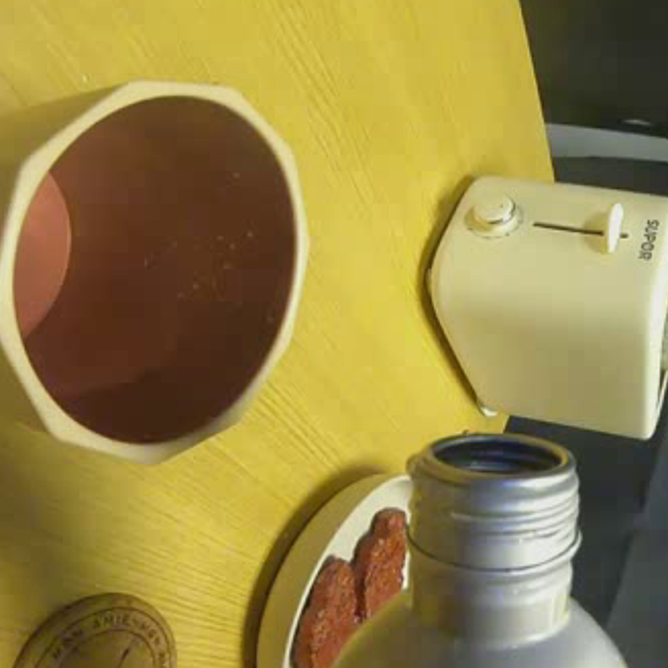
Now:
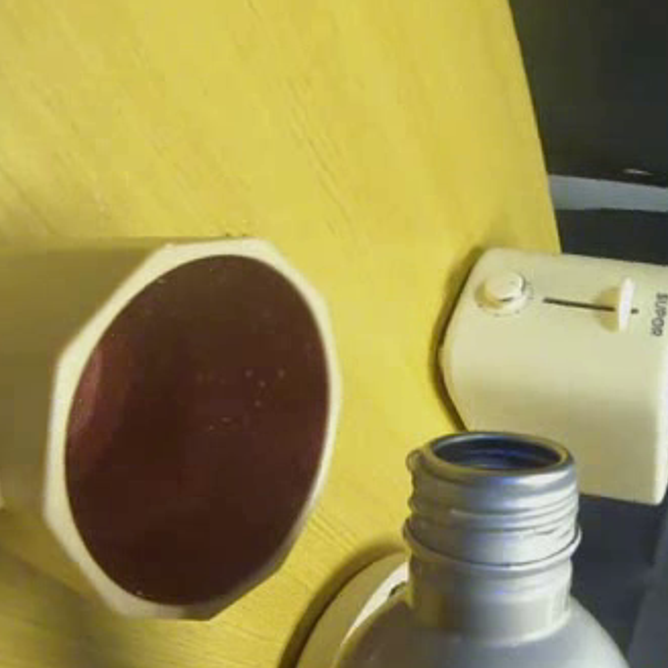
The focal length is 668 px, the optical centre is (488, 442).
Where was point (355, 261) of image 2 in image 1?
[343, 176]
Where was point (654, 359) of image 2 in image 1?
[644, 284]
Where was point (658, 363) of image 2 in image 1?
[648, 289]
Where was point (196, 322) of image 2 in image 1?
[170, 188]
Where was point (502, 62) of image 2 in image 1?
[498, 1]
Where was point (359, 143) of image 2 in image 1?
[350, 64]
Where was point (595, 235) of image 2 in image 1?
[592, 176]
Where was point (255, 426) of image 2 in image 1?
[222, 287]
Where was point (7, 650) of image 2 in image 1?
out of view
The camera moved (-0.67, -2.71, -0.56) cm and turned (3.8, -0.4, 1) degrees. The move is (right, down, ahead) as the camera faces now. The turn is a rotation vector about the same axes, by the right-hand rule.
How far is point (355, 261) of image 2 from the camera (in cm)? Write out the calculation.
Match in image 1: (343, 176)
Lens distortion: too large to triangulate
Estimated depth ≈ 33.6 cm
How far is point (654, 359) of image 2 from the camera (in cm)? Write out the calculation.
Match in image 1: (644, 284)
Lens distortion: too large to triangulate
Estimated depth ≈ 40.7 cm
